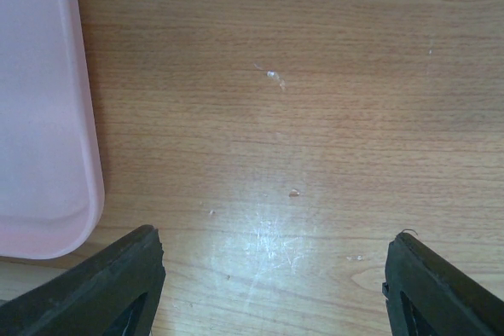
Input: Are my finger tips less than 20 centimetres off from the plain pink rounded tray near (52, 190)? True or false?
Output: True
